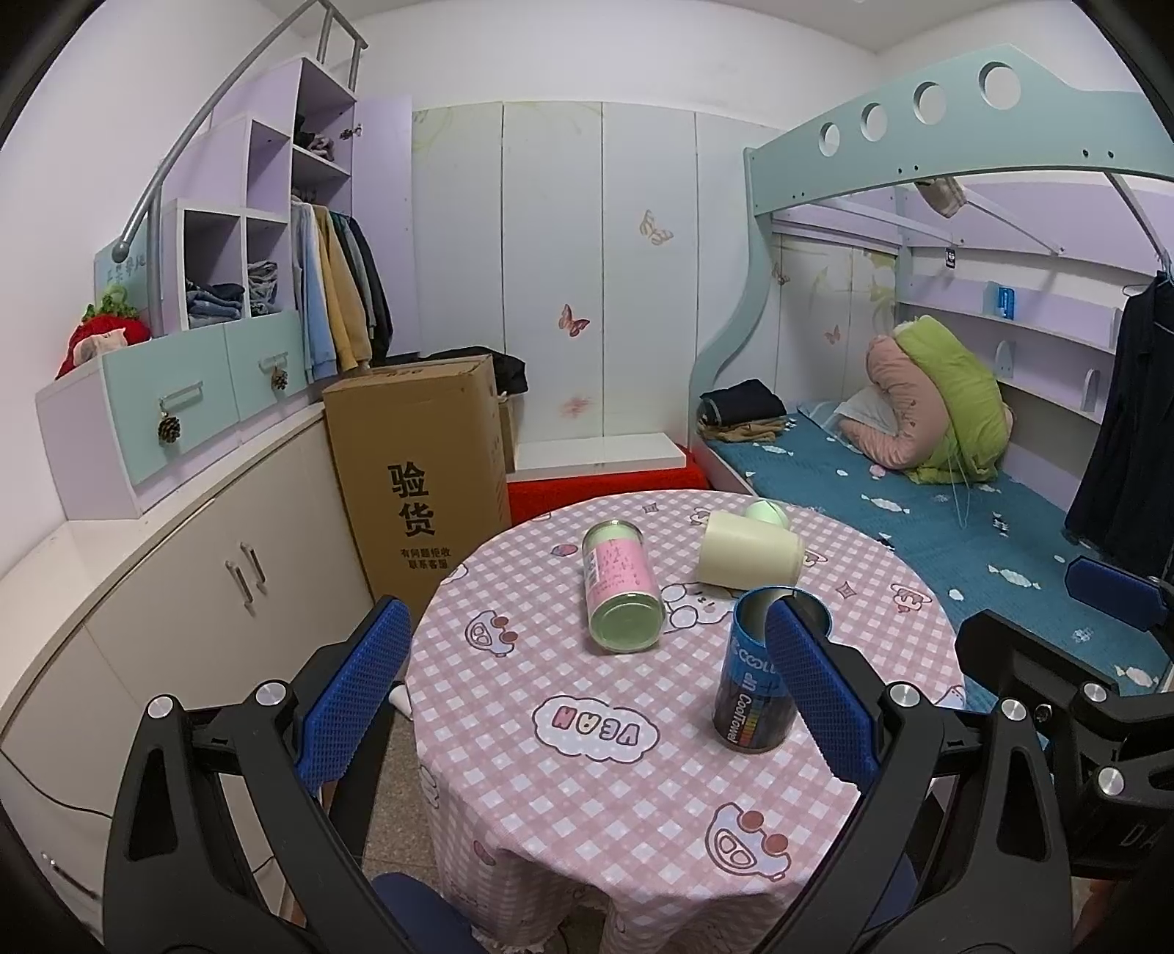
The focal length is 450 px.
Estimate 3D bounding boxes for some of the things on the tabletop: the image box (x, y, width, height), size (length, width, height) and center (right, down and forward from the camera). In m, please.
1. light green round lid: [590, 595, 74, 57], [0.058, 0.007, 0.057], [0.035, 0.130, 0.368] m

